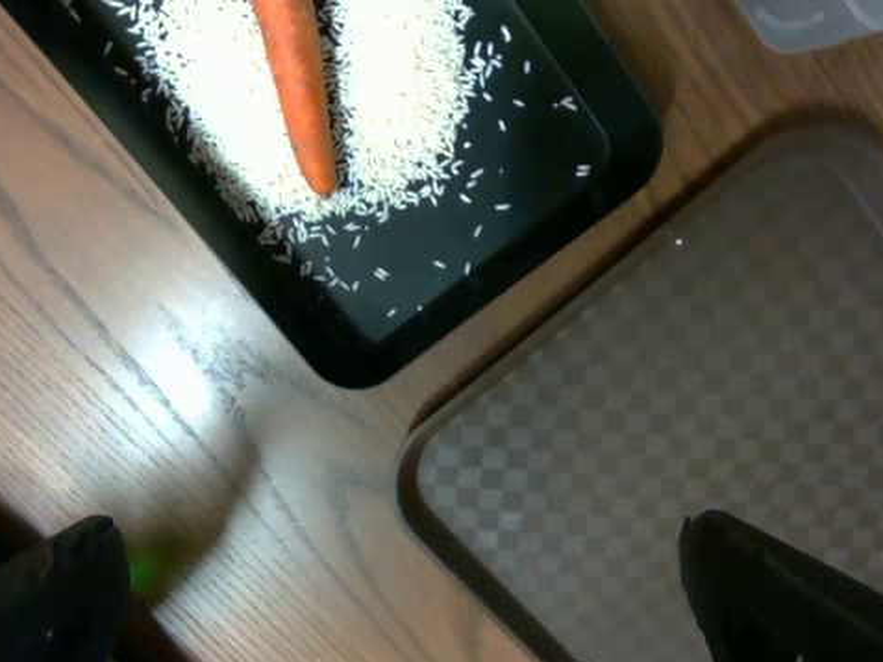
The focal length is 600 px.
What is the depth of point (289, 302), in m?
0.309
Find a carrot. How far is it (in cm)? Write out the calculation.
Position in the image: (302, 37)
Opposite edges: (279, 101), (324, 89)
Apparent size = √((324 − 279)² + (101 − 89)²) = 47 px
True size ≈ 2.1 cm
Distance from the camera = focal length × true size ÷ apparent size = 600 × 2.1 ÷ 47 = 26.8 cm
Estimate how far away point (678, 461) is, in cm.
33.0
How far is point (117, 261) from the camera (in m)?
0.312
